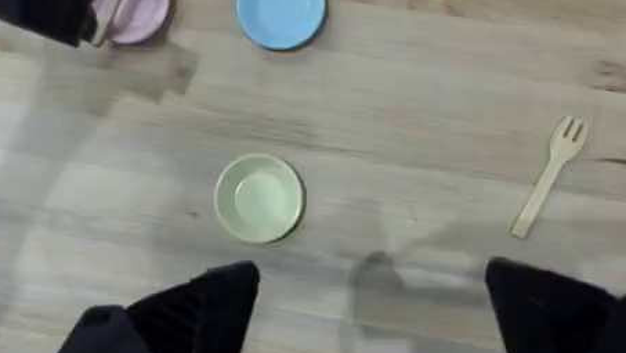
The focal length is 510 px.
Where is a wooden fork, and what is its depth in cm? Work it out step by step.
Position in the image: (549, 176)
Endpoints: (519, 237), (578, 118)
Apparent span = sqrt((578 - 519)**2 + (237 - 118)**2) = 133 px
True span ~ 11.4 cm
Distance from the camera = focal length * true span / apparent span = 510 * 11.4 / 133 = 43.7 cm
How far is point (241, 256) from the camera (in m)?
0.46
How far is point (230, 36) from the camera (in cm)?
46.0
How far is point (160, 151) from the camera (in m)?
0.46
